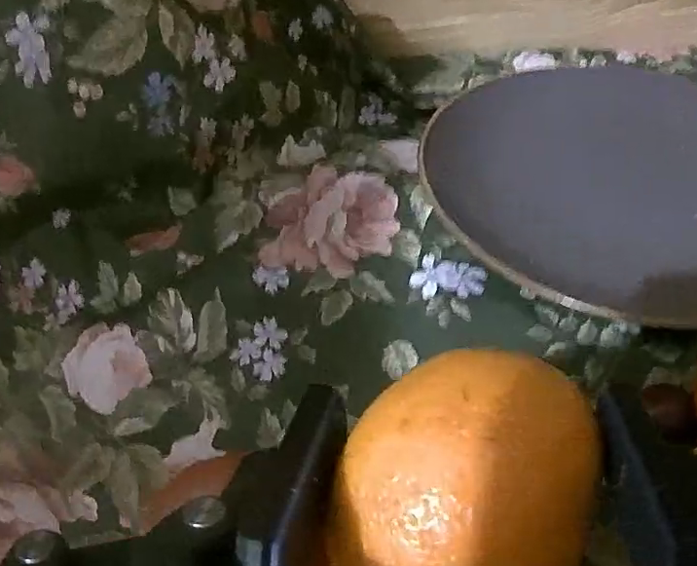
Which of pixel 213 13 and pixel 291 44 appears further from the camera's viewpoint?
pixel 291 44

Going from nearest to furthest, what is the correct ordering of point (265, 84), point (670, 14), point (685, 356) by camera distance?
point (685, 356) → point (265, 84) → point (670, 14)

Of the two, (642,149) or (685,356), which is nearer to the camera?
(685,356)

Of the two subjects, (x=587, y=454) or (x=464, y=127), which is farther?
(x=464, y=127)

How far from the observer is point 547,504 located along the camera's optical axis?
0.293ft

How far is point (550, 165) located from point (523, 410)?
0.619 feet

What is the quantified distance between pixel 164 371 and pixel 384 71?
19.5cm

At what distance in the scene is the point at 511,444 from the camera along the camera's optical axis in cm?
9.2

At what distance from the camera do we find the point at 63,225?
246mm

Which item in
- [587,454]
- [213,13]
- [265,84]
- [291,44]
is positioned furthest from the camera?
[291,44]

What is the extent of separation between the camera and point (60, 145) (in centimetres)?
22.4

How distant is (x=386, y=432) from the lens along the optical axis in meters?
0.098

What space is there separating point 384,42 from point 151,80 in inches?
6.51

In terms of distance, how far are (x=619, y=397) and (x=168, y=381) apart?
0.497 ft

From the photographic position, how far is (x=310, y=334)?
8.35 inches

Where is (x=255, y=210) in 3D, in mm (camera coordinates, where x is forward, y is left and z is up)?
(258, 41, 31)

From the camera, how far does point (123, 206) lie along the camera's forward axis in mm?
257

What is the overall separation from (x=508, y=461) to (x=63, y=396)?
170 mm

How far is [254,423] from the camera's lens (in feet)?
0.611

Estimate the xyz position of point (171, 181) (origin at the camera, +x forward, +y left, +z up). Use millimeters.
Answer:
(263, 82, 44)

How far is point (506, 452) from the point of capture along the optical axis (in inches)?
3.57

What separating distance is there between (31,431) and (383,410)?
152 mm

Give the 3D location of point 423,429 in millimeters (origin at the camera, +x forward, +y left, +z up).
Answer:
(95, -12, -24)
